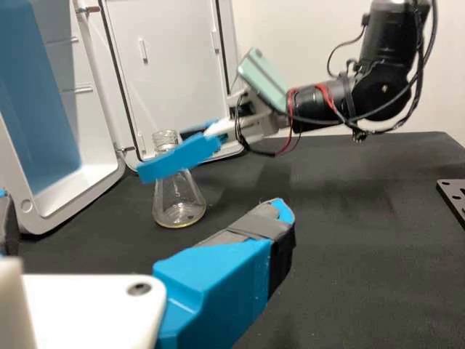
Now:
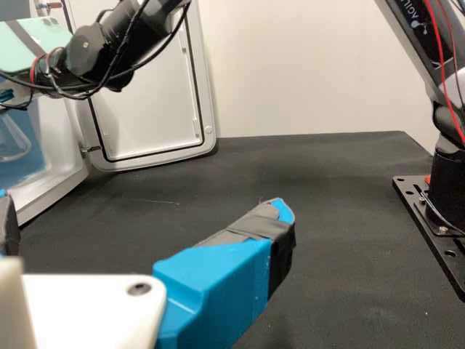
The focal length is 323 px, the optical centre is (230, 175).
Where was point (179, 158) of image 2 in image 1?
[210, 158]
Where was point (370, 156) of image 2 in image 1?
[411, 158]
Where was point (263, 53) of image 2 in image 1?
[296, 52]
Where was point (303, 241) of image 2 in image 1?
[342, 246]
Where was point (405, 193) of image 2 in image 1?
[451, 198]
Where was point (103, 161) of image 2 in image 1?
[137, 161]
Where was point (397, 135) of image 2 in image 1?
[437, 136]
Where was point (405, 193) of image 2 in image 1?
[452, 197]
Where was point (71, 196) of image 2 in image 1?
[107, 195]
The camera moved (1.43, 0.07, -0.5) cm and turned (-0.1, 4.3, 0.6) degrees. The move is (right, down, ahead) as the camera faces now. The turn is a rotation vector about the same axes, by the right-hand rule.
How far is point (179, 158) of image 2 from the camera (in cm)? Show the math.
In image 1: (210, 158)
Lens distortion: small
Corrected for the turn = (210, 158) rotated by (0.1, -4.3, -0.6) degrees = (185, 158)
Parallax in x = 185 − 179 = 6 px, too small to triangulate
Depth by eye ≈ 71.7 cm
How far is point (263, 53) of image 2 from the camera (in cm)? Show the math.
In image 1: (296, 52)
Lens distortion: small
Corrected for the turn = (296, 52) rotated by (0.1, -4.3, -0.6) degrees = (270, 52)
Parallax in x = 270 − 263 = 7 px, too small to triangulate
Depth by eye ≈ 76.9 cm
